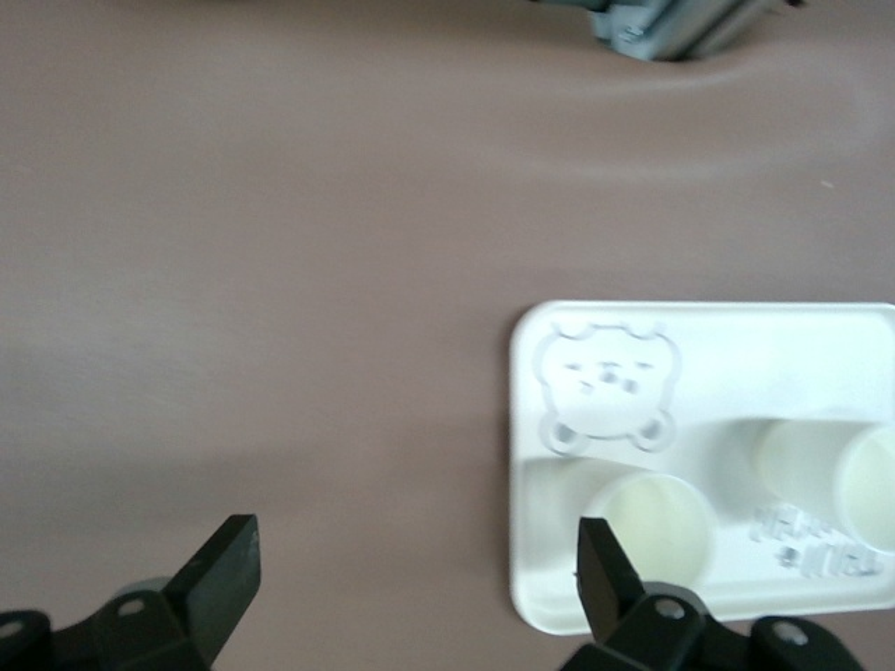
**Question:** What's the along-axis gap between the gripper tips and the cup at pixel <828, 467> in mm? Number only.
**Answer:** 153

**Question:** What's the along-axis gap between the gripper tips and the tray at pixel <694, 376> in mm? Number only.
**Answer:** 217

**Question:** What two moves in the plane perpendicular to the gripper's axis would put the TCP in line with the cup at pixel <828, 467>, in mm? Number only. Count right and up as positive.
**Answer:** (233, -26)

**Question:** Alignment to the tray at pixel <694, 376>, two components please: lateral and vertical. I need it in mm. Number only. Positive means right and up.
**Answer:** (180, 19)

